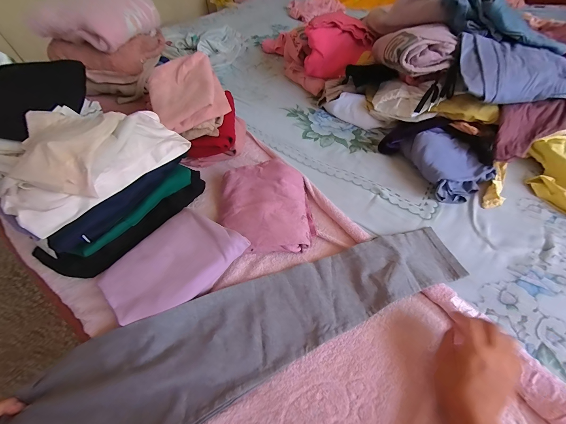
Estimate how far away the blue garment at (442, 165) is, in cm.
58.6
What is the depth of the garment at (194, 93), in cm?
54.8
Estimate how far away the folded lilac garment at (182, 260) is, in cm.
42.2
